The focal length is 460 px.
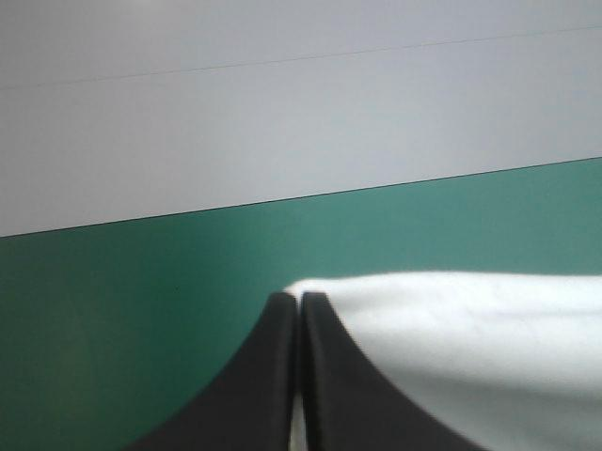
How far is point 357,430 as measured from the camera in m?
0.062

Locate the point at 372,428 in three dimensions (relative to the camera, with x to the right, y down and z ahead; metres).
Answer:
(0.010, 0.030, 0.063)

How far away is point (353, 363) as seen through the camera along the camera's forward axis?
84 millimetres

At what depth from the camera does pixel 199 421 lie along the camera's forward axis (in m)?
0.066

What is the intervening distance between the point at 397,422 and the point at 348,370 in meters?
0.017

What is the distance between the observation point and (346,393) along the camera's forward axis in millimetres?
73

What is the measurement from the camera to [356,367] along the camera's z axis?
0.082 m

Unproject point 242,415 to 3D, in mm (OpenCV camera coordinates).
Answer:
(-8, 30, 66)

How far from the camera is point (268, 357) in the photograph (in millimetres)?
84

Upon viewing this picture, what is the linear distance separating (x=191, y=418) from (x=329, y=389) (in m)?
0.022

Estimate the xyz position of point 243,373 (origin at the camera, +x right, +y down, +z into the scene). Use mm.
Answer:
(-9, 29, 80)

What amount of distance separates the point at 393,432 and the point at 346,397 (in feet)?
0.036

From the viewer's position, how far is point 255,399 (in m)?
0.071

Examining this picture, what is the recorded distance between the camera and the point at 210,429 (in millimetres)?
63

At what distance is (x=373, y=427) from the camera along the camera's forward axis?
6.3 centimetres
